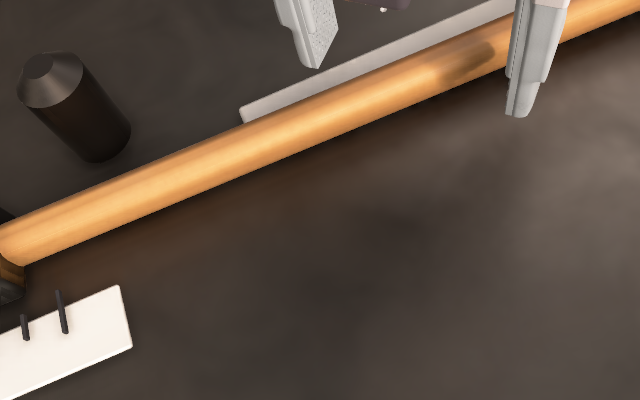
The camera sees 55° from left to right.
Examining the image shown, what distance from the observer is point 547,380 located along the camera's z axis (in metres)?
0.258

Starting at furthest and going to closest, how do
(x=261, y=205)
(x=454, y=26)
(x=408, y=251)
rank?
(x=454, y=26) → (x=261, y=205) → (x=408, y=251)

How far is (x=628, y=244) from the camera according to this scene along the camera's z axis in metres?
0.278

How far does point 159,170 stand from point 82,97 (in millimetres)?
55

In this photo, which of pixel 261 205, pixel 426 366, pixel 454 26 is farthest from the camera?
pixel 454 26

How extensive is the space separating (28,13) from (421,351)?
345 millimetres

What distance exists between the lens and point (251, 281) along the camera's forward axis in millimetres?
302

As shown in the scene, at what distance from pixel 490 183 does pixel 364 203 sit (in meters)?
0.063

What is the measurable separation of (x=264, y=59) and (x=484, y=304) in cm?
19.0

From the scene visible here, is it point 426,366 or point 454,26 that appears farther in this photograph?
point 454,26

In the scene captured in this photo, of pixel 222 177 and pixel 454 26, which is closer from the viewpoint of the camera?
pixel 222 177

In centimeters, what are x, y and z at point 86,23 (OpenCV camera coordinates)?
(-15.4, -11.6, 40.4)

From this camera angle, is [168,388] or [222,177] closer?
[168,388]

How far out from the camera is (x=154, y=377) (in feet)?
0.946

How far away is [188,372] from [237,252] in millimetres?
62

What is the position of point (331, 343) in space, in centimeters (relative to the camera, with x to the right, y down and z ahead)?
(0.5, 6.6, 28.1)

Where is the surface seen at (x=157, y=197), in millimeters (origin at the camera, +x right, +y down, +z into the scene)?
(-82, -1, 309)

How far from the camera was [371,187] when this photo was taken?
313 millimetres

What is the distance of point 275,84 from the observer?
354 millimetres

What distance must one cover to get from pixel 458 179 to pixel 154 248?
0.526 ft

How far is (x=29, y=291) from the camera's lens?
32.1cm

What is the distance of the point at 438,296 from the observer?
282mm

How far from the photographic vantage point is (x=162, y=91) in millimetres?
366
